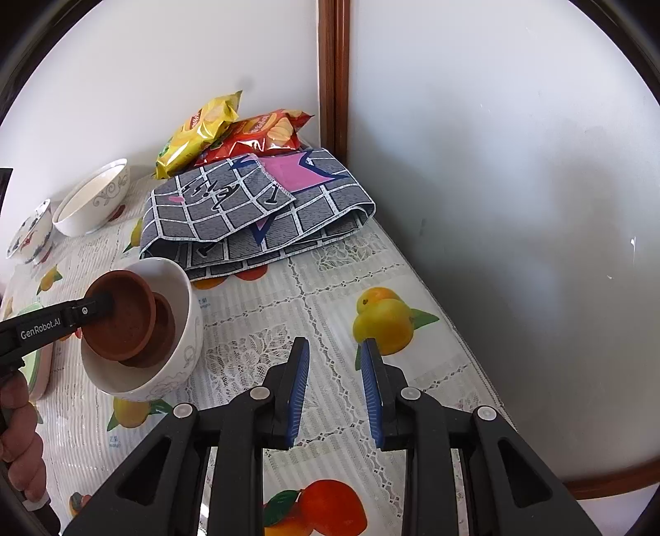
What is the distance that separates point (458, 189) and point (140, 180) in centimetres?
60.0

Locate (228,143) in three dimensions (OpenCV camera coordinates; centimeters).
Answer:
(-17.4, -22.4, 34.3)

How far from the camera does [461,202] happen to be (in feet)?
1.000

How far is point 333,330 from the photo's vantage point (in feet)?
0.689

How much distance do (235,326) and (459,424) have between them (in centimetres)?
19.2

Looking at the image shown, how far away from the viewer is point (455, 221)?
32.8 cm

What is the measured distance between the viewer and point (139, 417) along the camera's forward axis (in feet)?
0.483

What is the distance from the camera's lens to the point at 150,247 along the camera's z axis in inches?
7.49

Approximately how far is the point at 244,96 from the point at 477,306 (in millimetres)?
593

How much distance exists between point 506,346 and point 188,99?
0.718 m

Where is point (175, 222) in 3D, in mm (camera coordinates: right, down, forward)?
(-164, -60, 219)

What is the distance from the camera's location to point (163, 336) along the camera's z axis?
0.161 m

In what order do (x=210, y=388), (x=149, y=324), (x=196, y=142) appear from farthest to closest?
1. (x=196, y=142)
2. (x=210, y=388)
3. (x=149, y=324)

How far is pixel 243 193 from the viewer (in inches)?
11.08

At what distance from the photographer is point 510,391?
0.958 feet

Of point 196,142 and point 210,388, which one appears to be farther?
point 196,142

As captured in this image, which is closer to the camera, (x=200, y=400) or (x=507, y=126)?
(x=200, y=400)
